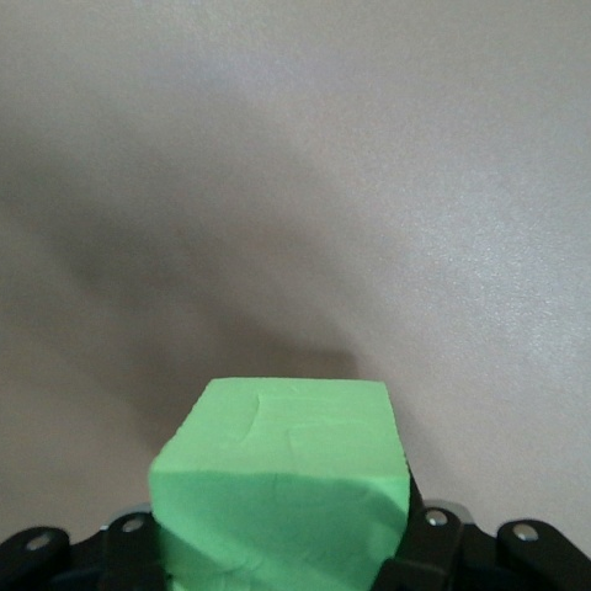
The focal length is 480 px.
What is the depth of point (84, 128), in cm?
18.6
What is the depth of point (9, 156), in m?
0.19
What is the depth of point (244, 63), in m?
0.18
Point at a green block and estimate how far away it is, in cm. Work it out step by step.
Position in the image: (281, 479)
Opposite edges: (150, 484), (409, 484)
Apparent size = 409 - 150 = 259 px
Real size: about 5.8 cm
Distance = focal length * real size / apparent size = 480 * 5.8 / 259 = 10.7 cm
